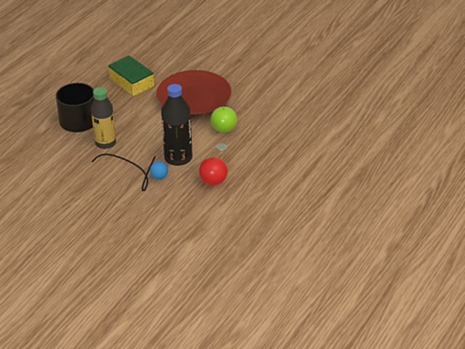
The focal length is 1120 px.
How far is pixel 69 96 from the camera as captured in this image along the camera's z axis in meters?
2.62

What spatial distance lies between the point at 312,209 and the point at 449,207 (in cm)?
28.9

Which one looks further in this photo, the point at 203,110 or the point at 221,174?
the point at 203,110

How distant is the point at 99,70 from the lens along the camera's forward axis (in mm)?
2770

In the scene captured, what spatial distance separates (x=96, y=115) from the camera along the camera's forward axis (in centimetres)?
247.9

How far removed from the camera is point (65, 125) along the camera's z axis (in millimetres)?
2583

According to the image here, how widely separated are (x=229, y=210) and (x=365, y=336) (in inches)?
17.20

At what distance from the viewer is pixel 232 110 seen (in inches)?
100.69

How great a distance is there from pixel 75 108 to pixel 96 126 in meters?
0.08

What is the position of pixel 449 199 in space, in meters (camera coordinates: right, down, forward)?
(0.463, 0.053, 2.394)

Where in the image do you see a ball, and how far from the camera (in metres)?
(158, 170), 2.428 metres

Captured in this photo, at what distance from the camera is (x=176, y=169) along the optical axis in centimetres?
248.0

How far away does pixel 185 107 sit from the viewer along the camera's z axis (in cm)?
241.1

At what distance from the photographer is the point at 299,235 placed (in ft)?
7.60

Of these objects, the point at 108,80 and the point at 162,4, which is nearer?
the point at 108,80

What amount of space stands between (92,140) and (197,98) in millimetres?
280

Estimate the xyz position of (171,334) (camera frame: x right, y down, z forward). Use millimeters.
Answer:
(-116, 302, 2114)

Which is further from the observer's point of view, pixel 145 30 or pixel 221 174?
pixel 145 30
